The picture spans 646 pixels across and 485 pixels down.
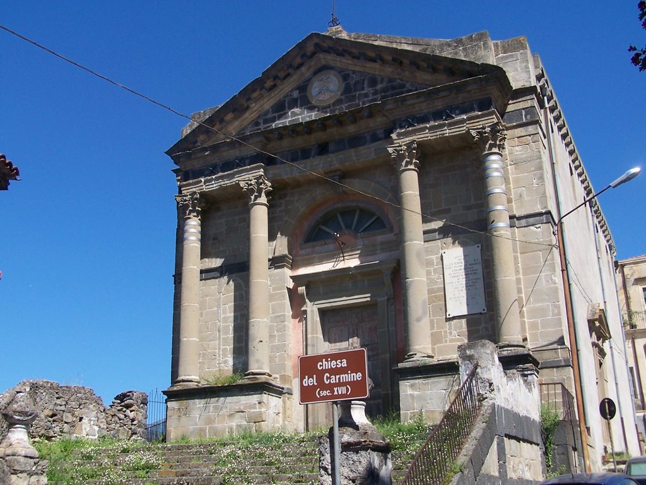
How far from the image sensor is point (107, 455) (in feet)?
54.0

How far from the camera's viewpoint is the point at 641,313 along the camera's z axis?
1682 inches

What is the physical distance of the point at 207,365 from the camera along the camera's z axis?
69.0 feet

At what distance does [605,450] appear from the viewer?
20.0 meters

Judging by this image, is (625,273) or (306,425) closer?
(306,425)

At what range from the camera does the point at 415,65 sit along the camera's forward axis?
65.5ft

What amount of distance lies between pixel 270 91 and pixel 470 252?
7.32 m

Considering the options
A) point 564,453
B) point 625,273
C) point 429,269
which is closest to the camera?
point 564,453

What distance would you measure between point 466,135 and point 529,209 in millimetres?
2314

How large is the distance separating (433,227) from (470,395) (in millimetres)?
7605

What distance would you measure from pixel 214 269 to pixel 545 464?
414 inches

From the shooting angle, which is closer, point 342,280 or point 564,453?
point 564,453

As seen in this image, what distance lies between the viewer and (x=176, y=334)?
21641 mm

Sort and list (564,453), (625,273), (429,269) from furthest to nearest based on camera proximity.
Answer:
1. (625,273)
2. (429,269)
3. (564,453)

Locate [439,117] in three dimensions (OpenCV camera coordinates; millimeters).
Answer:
(2840, -3055, 19375)

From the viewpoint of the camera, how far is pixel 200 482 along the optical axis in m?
13.9

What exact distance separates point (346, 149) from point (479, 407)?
384 inches

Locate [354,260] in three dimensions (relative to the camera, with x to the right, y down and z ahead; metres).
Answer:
(0.82, 0.46, 20.42)

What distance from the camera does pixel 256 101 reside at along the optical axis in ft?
72.1

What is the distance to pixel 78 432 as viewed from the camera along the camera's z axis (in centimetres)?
1989

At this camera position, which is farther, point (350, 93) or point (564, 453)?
point (350, 93)

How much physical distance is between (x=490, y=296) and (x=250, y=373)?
19.9 feet

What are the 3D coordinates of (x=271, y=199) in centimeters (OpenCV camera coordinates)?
(-140, -116, 2167)
